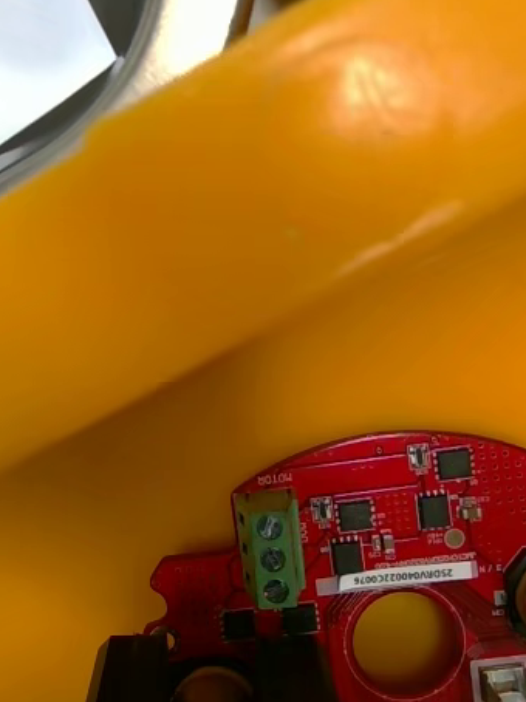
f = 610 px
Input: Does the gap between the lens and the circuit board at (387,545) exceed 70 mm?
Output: yes
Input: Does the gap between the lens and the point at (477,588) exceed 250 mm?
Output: no
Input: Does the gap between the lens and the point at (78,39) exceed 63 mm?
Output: yes
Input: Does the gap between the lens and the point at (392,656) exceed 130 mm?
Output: no
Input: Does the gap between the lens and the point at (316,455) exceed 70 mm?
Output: yes
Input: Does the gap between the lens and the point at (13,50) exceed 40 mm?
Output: yes
